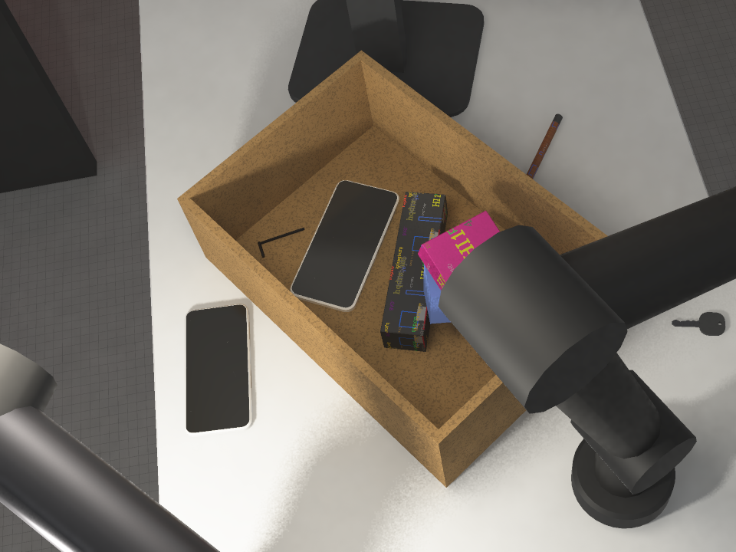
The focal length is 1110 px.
Question: farther from camera: the monitor at column 409, row 54 than the key at column 705, row 323? (Y/N)
Answer: Y

Question: Please report the distance between the lens and the point at column 451, row 344.
Answer: 114.4 cm

Question: Estimate the distance that separates the key at column 705, row 323 and the point at column 522, row 204.
Answer: 22.2 cm

Question: Give the depth of the point at column 522, row 204 relative to the camera.
Answer: 112.6 cm

Question: Say how far the monitor at column 409, row 54 is from the phone at column 218, row 371.
Answer: 45.6 cm

Question: 48 cm: is the phone at column 218, row 371 farther than that from the camera? (Y/N)
Answer: Y

Question: Which is nearer in depth, the point at column 533, row 430 or the point at column 588, row 21?
Answer: The point at column 533, row 430

Question: From the camera, how far is the point at column 515, row 224?
Answer: 117.3 cm

